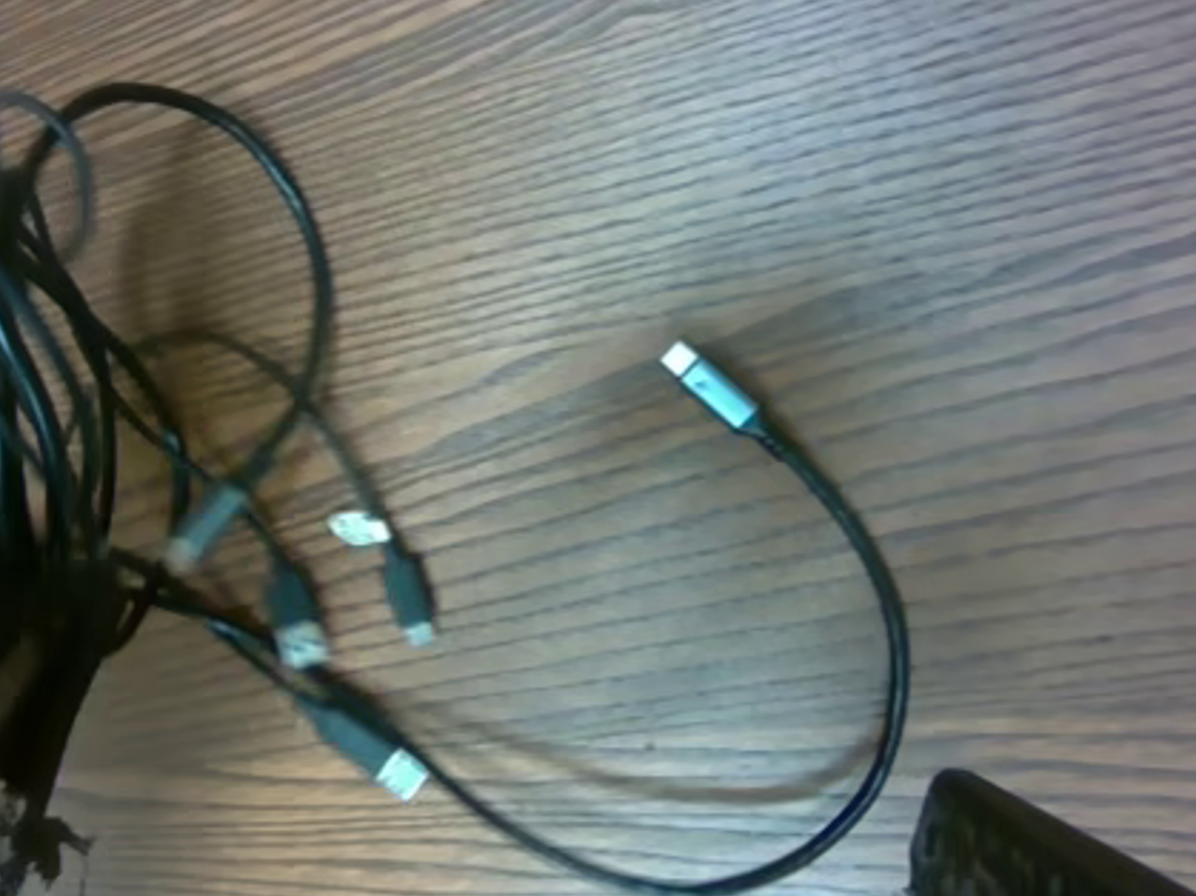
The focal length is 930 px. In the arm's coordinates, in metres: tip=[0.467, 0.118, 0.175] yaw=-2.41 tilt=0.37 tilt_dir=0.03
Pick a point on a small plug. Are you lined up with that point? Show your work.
Small plug: pixel (301, 646)
Going straight down, the gripper lands at: (650, 481)
Gap right in the picture: about -0.113 m
Gap up in the picture: about -0.064 m
Picture right, in the arm's axes = (cos(yaw), sin(yaw)) = (cos(-2.41), sin(-2.41)) = (-0.744, -0.668)
Picture up, in the arm's axes = (-sin(yaw), cos(yaw)) = (0.668, -0.744)
Move = gap right * picture right + gap up * picture up = -0.113 * (-0.744, -0.668) + (-0.064) * (0.668, -0.744) = (0.041, 0.123) m
New position = tip + move = (0.467, 0.118) + (0.041, 0.123) = (0.508, 0.241) m
Distance to move = sqrt(0.041^2 + 0.123^2) = 0.130 m
Lined up (within 0.02 m)? 0.130 >= 0.02, so no
